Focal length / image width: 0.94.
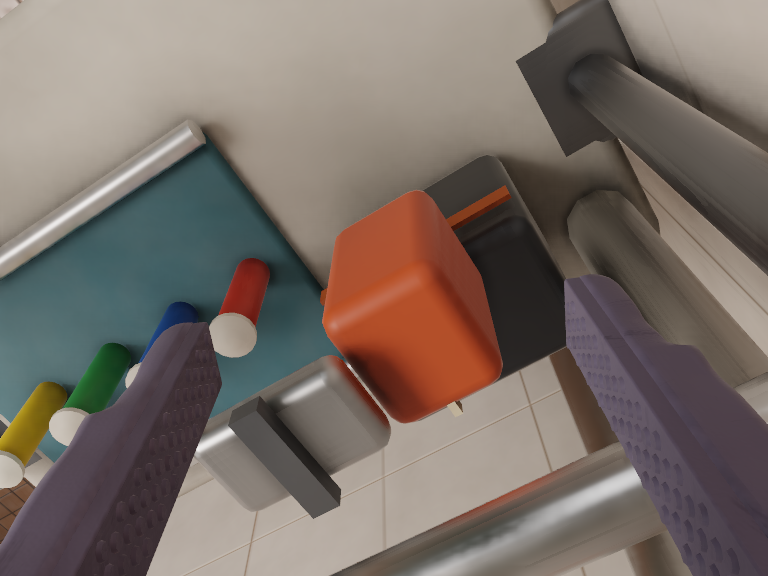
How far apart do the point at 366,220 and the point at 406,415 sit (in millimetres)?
106

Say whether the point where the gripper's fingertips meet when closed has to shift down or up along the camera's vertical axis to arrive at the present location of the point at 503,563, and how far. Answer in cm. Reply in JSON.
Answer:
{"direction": "down", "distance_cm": 7.0}

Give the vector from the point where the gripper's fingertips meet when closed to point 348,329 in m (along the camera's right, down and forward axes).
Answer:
(-0.016, 0.007, 0.143)

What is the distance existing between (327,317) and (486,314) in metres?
0.082

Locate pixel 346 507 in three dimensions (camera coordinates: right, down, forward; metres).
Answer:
(-0.068, 0.397, 1.311)

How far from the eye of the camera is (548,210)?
0.548m

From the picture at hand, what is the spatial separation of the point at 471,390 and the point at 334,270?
3.40 inches

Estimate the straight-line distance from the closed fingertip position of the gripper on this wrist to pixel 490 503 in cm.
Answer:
8.5

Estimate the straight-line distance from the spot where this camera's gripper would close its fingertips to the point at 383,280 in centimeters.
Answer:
14.0

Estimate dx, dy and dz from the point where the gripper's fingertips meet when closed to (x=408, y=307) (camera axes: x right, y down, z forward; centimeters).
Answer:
(0.9, -0.2, 13.7)

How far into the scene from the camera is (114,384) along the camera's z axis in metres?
0.554

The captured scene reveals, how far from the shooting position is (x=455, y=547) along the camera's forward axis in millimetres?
217

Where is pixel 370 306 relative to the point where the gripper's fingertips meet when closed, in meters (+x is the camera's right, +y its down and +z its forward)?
(-0.007, -0.002, 0.138)

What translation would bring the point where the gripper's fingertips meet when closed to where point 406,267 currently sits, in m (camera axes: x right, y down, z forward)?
(0.008, -0.019, 0.137)

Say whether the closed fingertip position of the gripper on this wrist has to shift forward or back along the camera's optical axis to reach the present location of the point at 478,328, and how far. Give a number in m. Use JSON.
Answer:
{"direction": "forward", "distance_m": 0.149}

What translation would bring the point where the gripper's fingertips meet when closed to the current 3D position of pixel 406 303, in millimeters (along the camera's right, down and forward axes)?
(8, -4, 136)

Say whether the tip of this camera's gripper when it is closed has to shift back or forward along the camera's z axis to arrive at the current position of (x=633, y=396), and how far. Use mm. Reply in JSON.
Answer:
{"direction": "back", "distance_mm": 48}

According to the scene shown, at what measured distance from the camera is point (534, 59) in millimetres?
497

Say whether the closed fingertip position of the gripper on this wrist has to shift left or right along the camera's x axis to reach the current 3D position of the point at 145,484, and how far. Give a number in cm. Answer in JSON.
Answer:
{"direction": "left", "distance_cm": 4.0}

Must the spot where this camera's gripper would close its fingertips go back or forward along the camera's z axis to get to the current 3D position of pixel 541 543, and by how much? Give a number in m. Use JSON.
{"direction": "forward", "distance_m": 0.040}
